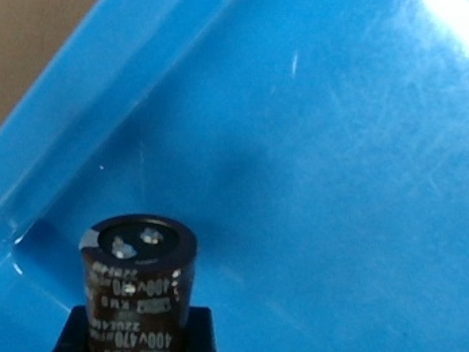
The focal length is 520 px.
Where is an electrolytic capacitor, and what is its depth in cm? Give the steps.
Position in the image: (136, 336)
Edges: (89, 336), (183, 336)
Apparent span = 183 - 89 = 94 px
Actual span ≈ 2.4 cm
Depth = focal length * actual span / apparent span = 520 * 2.4 / 94 = 13.3 cm
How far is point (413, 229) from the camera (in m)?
0.156
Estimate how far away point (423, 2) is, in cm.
12.9
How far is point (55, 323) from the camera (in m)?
0.183
